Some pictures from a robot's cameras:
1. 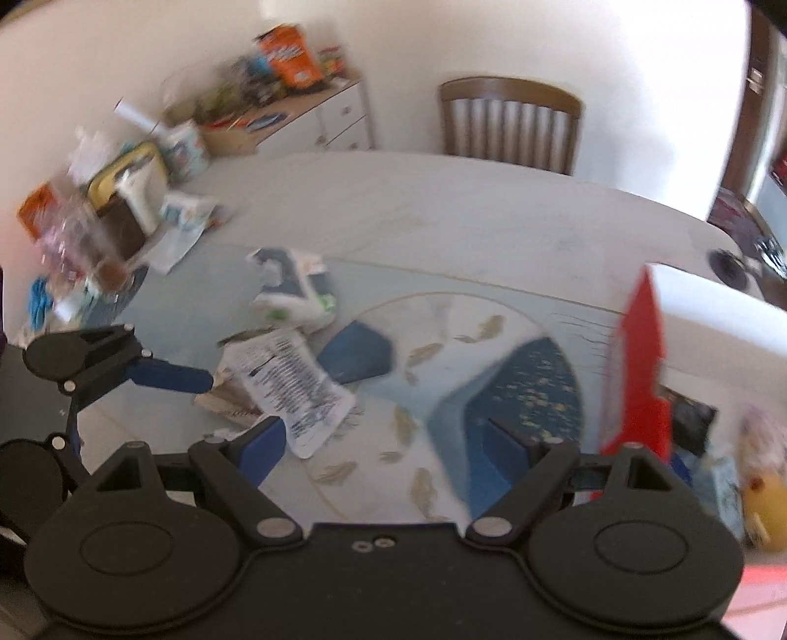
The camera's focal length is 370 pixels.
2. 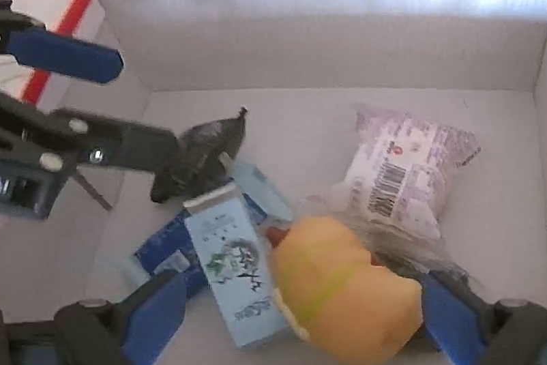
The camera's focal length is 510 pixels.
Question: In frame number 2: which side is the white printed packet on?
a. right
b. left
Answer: a

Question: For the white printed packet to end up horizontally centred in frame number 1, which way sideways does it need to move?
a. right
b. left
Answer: a

